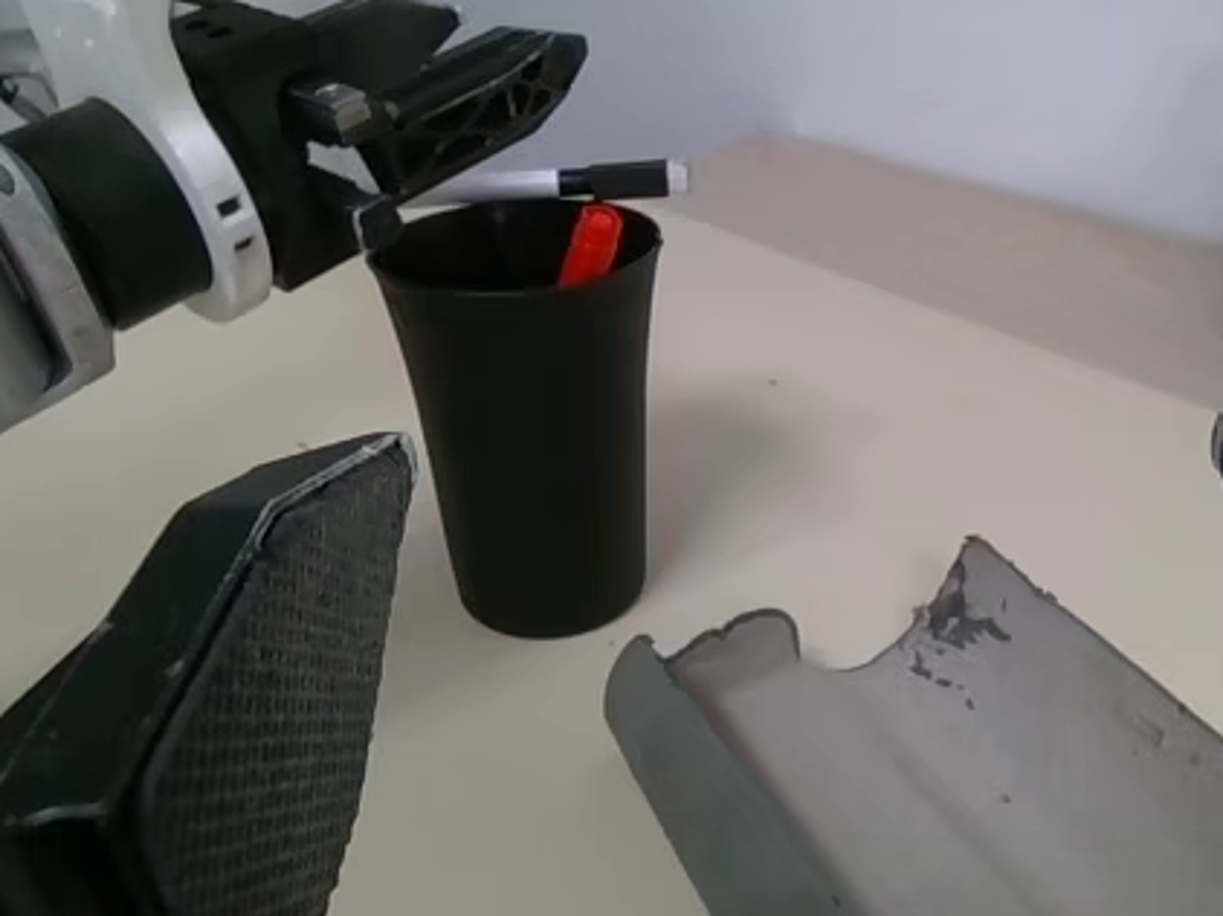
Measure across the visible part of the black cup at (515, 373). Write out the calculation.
Physical size ≈ 12.3 cm
Endpoints: (515, 204), (515, 633)
Size in pixels = 633 − 204 = 429 px
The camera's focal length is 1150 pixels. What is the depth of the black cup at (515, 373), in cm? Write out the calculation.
Depth = focal length × physical size ÷ size in pixels = 1150 × 12.3 ÷ 429 = 33.0 cm
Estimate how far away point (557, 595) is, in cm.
32.0
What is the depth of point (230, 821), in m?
0.065
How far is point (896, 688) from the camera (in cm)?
29.9
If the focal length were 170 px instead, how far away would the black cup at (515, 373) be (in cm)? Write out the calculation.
Depth = focal length × physical size ÷ size in pixels = 170 × 12.3 ÷ 429 = 4.9 cm
